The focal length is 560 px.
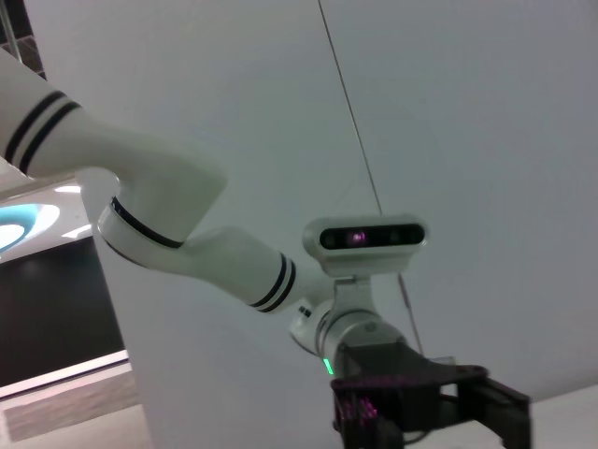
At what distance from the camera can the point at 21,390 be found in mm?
3087

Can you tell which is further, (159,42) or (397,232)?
(159,42)

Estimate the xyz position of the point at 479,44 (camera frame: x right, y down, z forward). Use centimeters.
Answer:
(22.6, -23.5, 73.7)

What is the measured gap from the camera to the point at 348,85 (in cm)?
73.9

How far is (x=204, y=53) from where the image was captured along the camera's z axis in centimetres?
74.0

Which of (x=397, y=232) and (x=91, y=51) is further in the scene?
(x=91, y=51)

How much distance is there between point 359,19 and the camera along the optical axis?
2.422 ft

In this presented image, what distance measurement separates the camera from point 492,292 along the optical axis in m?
0.740

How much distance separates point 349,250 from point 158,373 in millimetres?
410

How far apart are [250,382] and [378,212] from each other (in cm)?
27.9

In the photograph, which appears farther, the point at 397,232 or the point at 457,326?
the point at 457,326

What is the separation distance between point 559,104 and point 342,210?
1.020 ft

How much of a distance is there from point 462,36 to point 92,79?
483mm

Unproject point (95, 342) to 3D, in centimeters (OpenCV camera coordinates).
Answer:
(-113.2, 63.1, 308.2)

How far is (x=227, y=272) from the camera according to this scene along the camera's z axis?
55.8cm

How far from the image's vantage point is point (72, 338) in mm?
3083

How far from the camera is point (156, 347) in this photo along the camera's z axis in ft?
2.452

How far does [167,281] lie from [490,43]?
1.709 ft

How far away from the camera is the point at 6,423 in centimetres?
317.8

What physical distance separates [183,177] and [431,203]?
0.372 m

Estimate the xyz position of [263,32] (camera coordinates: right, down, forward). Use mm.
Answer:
(-54, -252, 740)
